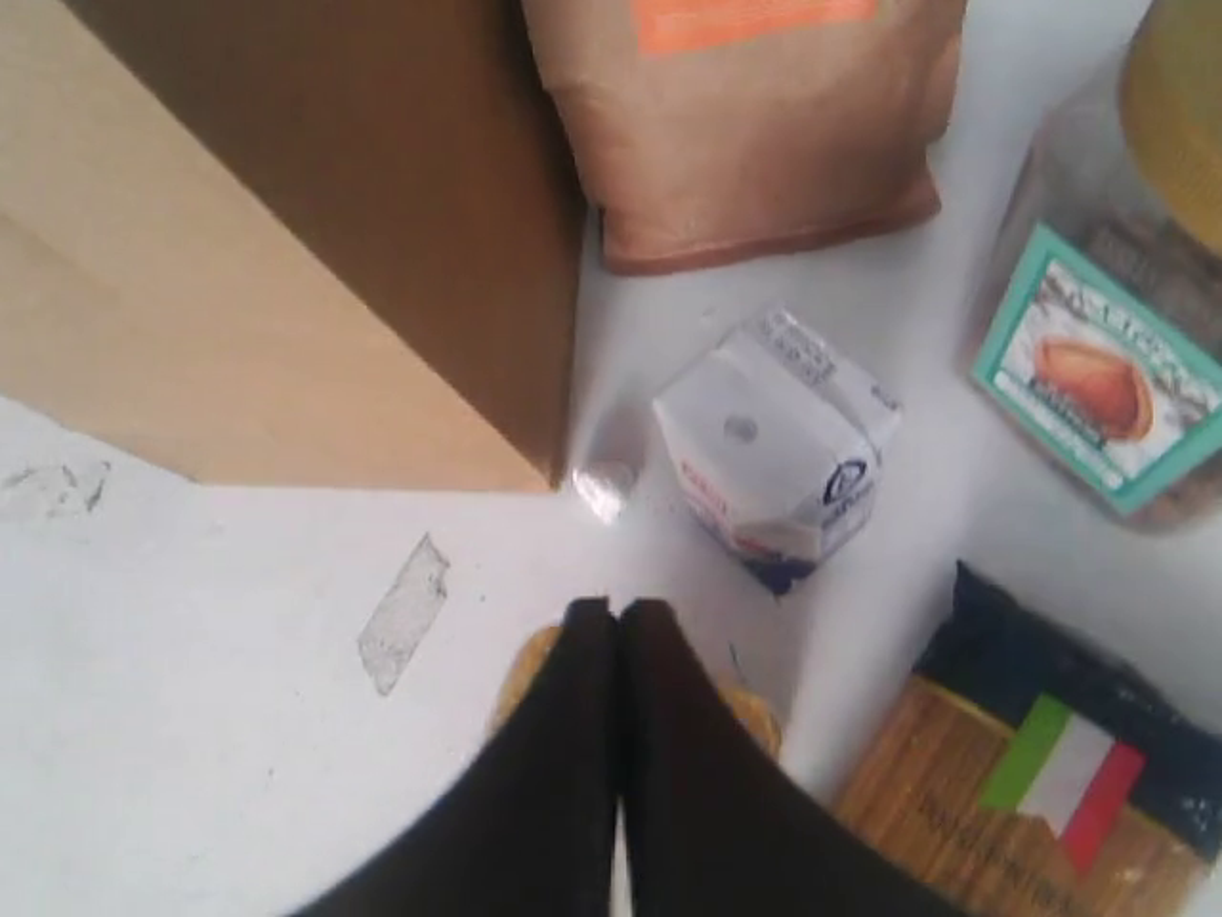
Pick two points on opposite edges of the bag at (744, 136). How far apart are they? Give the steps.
Actual span ≈ 12.0 cm
Edge pixels: (569, 136), (938, 136)
Apparent span = 938 - 569 = 369 px
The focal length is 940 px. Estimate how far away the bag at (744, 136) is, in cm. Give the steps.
Distance from the camera = focal length · actual span / apparent span = 940 · 12.0 / 369 = 30.6 cm
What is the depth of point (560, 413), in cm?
32.9
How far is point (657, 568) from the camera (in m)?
0.315
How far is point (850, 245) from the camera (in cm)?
34.2
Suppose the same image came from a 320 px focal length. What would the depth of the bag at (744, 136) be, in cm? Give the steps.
Distance from the camera = focal length · actual span / apparent span = 320 · 12.0 / 369 = 10.4 cm
